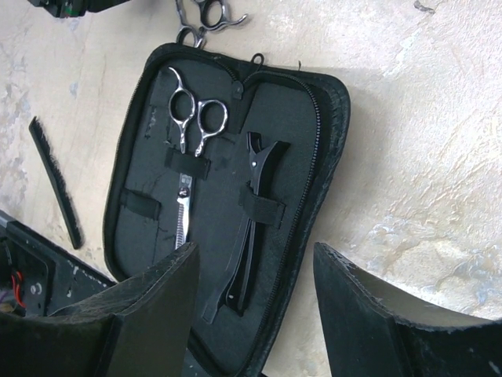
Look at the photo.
Suppose the comb is to be moved into the hair clip's column of the photo. Is the needed shift toward the left? no
In a left-right mirrored copy of the photo, which side of the comb is the hair clip on, right or left? left
